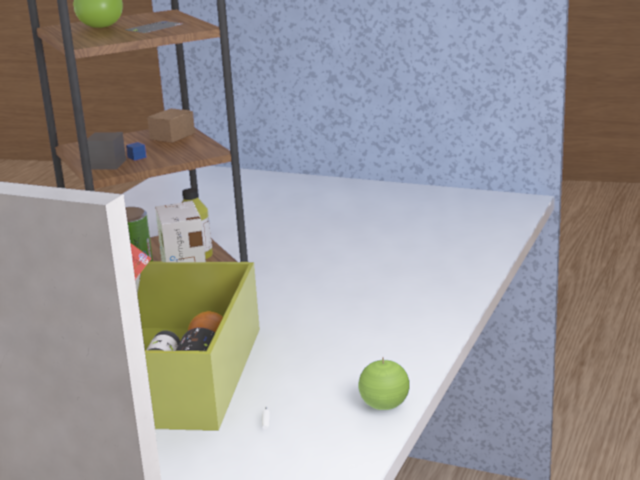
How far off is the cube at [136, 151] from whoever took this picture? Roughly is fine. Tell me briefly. 179 centimetres from the camera.
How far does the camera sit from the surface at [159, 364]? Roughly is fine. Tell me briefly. That's 138 centimetres.
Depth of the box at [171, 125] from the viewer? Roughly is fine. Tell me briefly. Approximately 188 centimetres.
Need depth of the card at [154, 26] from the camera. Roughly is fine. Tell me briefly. Close to 177 centimetres.
